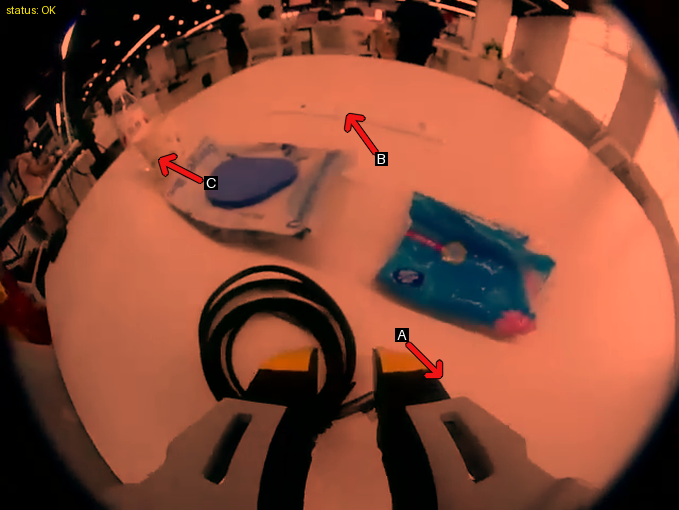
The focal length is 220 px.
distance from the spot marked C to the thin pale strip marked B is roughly 28 cm
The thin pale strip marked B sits 29 cm from the camera.
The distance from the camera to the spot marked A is 12 cm.
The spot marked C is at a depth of 21 cm.
